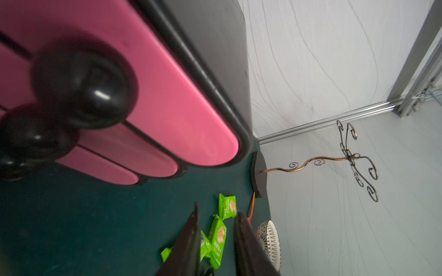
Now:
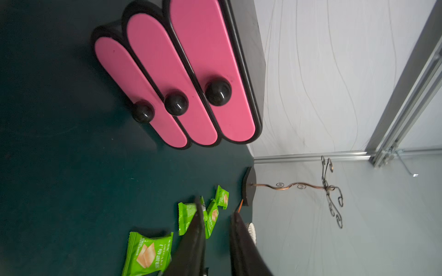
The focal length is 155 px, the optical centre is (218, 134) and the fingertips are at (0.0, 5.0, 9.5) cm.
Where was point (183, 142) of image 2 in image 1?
[133, 180]
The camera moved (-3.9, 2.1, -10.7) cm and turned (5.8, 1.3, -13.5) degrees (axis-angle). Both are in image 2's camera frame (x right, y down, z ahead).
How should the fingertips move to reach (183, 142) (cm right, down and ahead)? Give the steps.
In image 1: (133, 180)
Lens distortion: small
Corrected for the turn = (133, 180) rotated by (-5.8, -1.3, 13.5) degrees = (115, 175)
Disparity in x = 115 - 183 = -68 px
Pixels from centre = 115 - 218 = -103 px
Depth = (focal length · move right - pixels from centre · move ahead) / disparity = (155 · (-3.9) - (-103) · (-10.7)) / (-68) = (-604.5 - 1102.1) / (-68) = -1706.6 / (-68) = 25.1 cm
Right of the camera = (x - centre x) · depth / focal length = (183 - 218) · 25.1 / 155 = -5.7 cm
Down from the camera = (y - centre y) · depth / focal length = (142 - 134) · 25.1 / 155 = 1.3 cm
From the fingertips = (right, down, depth) - fingertips = (-5.7, 1.3, 25.1) - (0.0, 5.0, 9.5) = (-5.7, -3.7, 15.6) cm
Is that point where the fingertips would close? no
